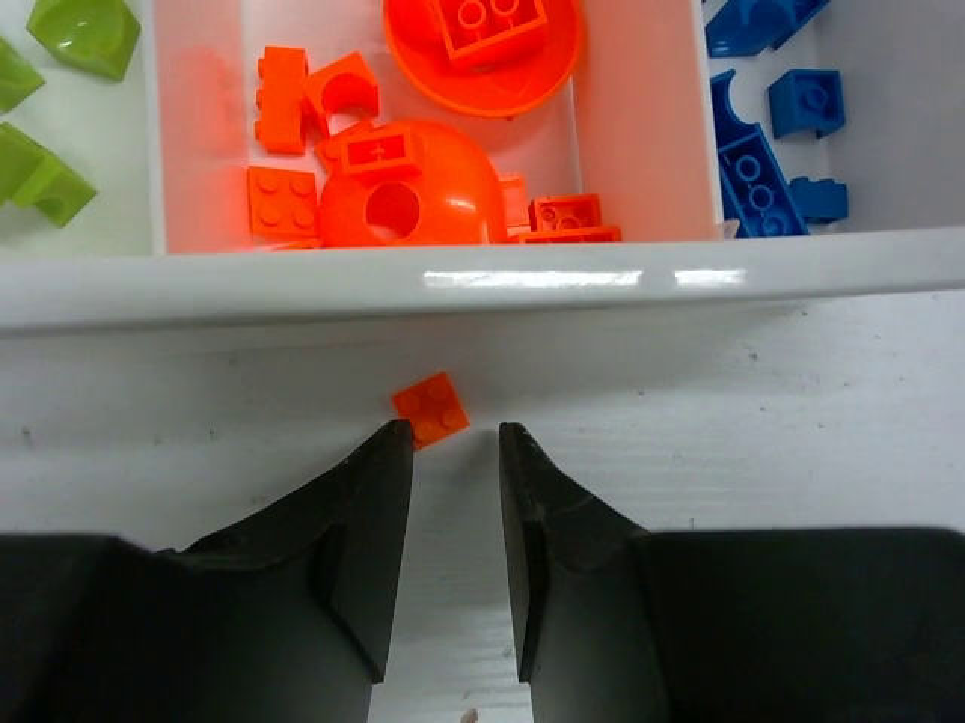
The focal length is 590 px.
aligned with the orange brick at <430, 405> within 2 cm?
Yes.
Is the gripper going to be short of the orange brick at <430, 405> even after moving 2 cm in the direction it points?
No.
